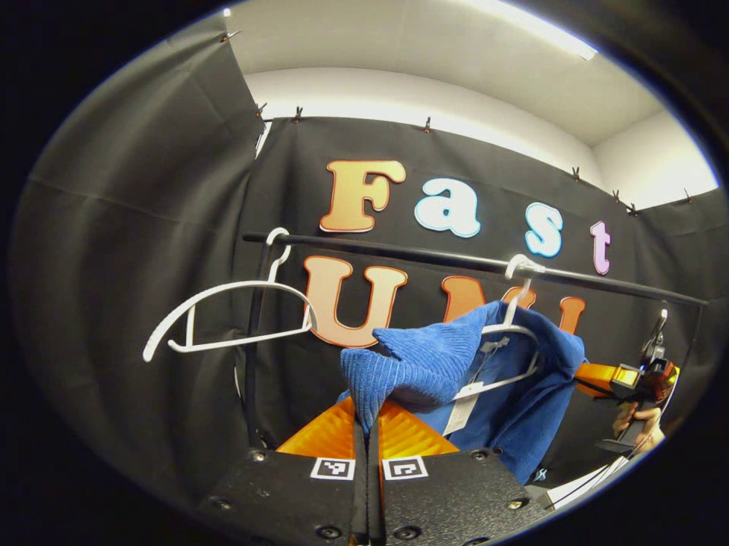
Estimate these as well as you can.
Prompt: What distance separates the black rail @ (x=416, y=254) from the camera in m? Reply in plain English.
Response: Relative to the camera, the black rail @ (x=416, y=254) sits at a depth of 0.274 metres.

Prompt: As seen in the photo, which lies farther from the camera: point (x=269, y=324) or point (x=427, y=105)? Reply in plain English.
Response: Of point (x=269, y=324) and point (x=427, y=105), the more distant from the viewpoint is point (x=427, y=105).

Prompt: Compute the depth of point (x=168, y=249) in camera coordinates. Answer in m. Reply in plain English.
Response: In camera coordinates, point (x=168, y=249) has a depth of 0.456 metres.

Prompt: What's the distance from my viewpoint to point (x=238, y=424) in m? Reply in plain English.
Response: In this image, the depth of point (x=238, y=424) is roughly 0.671 metres.

Prompt: How far does the camera sit from point (x=434, y=290) in m? Reply in plain English.
Response: The range from the camera to point (x=434, y=290) is 0.685 metres.

Prompt: Is point (x=390, y=93) nearer the camera than point (x=242, y=422) is?
Response: No.

